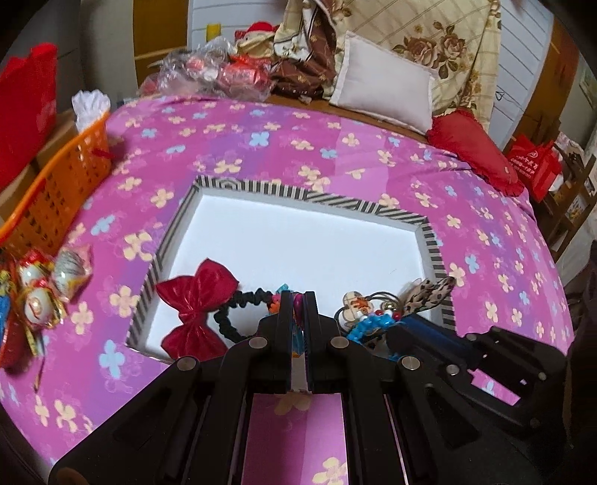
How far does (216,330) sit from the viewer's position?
202 millimetres

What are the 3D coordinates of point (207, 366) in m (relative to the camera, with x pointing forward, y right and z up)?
(0.068, -0.031, -0.043)

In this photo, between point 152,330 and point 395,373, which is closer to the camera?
point 395,373

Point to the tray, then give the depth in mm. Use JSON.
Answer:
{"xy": [429, 239], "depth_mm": 280}

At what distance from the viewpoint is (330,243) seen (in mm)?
283

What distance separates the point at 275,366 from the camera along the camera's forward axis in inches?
2.78

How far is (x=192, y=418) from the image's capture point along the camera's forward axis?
0.047m

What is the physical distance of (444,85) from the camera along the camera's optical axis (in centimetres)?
65.2

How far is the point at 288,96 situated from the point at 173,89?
38.2cm

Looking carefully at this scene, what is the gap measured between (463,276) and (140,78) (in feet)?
4.879

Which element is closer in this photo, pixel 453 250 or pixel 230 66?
pixel 453 250

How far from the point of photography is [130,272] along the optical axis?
0.222 metres

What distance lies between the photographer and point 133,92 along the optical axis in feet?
2.691

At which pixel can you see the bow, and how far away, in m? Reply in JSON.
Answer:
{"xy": [195, 310], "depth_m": 0.195}

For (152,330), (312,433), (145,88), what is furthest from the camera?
(145,88)

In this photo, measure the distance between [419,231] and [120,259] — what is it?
411mm

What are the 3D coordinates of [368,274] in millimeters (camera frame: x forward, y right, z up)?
(266, 88, -36)

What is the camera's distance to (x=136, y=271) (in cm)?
22.4

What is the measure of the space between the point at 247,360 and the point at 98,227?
1.094ft
